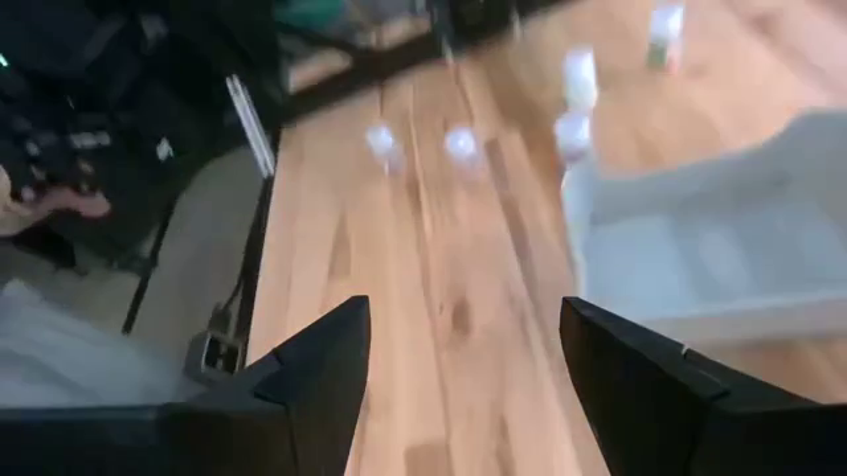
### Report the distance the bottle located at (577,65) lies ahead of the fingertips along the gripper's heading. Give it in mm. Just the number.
408

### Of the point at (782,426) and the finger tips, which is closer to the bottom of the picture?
the point at (782,426)

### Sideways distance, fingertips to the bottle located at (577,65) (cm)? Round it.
15 to the right

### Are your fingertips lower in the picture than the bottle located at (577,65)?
yes

